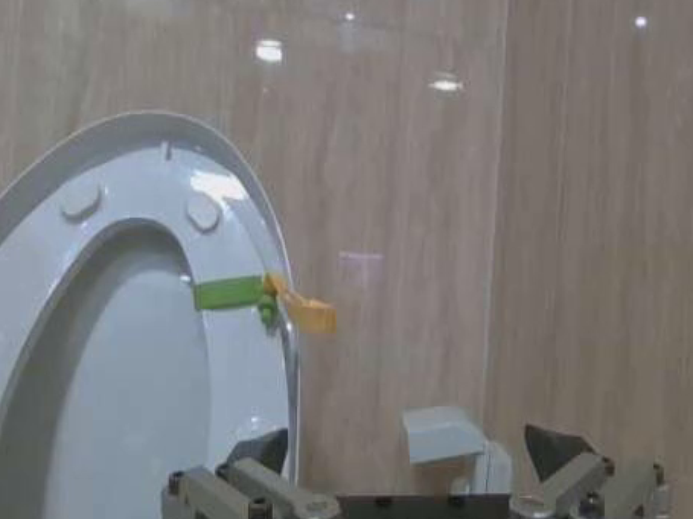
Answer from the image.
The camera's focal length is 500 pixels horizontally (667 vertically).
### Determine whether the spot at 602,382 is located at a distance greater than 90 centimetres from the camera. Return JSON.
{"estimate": false}

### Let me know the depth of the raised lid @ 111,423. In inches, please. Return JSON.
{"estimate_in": 22.0}

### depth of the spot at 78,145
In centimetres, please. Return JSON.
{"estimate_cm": 60.7}

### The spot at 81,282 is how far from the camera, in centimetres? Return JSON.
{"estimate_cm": 56.3}

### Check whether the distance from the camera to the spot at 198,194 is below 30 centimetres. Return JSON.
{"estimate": false}

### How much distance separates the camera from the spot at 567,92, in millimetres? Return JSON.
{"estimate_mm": 630}

